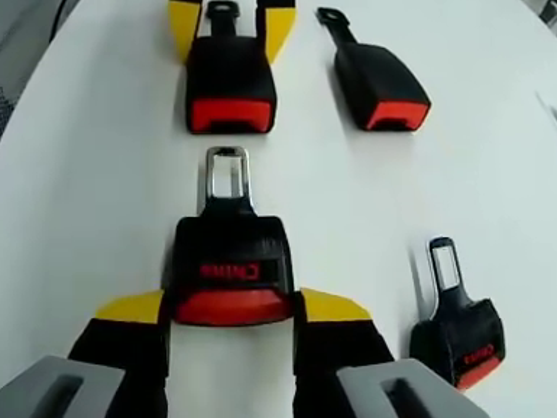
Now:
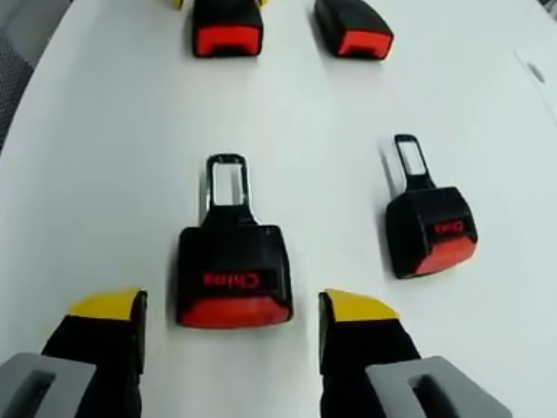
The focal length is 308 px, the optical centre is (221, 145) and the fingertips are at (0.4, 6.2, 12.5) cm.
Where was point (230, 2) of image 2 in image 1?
[237, 59]
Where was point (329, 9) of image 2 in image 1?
[354, 66]
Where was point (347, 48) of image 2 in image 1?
[377, 121]
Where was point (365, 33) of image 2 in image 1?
[399, 104]
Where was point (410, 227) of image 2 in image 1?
[438, 356]
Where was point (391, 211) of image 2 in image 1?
[418, 336]
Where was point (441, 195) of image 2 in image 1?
[475, 316]
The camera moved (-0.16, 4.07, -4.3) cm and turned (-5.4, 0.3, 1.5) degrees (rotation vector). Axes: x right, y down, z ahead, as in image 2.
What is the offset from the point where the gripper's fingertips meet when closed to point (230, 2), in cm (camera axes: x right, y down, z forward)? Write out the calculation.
Match in image 1: (237, 59)
Lens distortion: too large to triangulate
Depth by eye ≈ 22.7 cm
Right of the camera ≈ 0.7 cm
Down from the camera ≈ -11.5 cm
Offset = (right, down, depth) - fingertips = (0.7, -11.5, 22.7) - (0.4, 6.2, 12.5) = (0.3, -17.7, 10.2) cm
Is that point where the fingertips would close? no
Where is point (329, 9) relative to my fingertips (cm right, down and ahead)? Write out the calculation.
Match in image 1: (354, 66)
Lens distortion: too large to triangulate
Depth by eye ≈ 23.2 cm
Right of the camera ≈ 9.1 cm
Down from the camera ≈ -11.6 cm
Offset = (right, down, depth) - fingertips = (9.1, -11.6, 23.2) - (0.4, 6.2, 12.5) = (8.7, -17.8, 10.7) cm
Is that point where the fingertips would close? no
